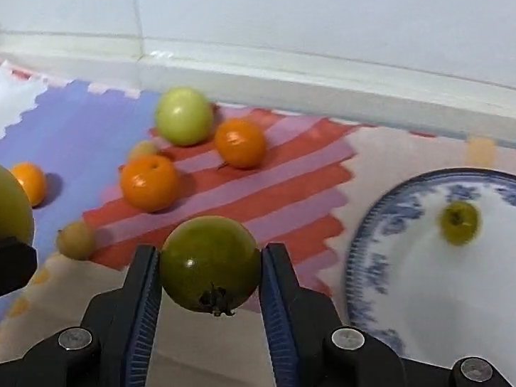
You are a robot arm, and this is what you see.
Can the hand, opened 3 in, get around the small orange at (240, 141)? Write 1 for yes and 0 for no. 1
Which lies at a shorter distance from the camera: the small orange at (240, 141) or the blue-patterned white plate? blue-patterned white plate
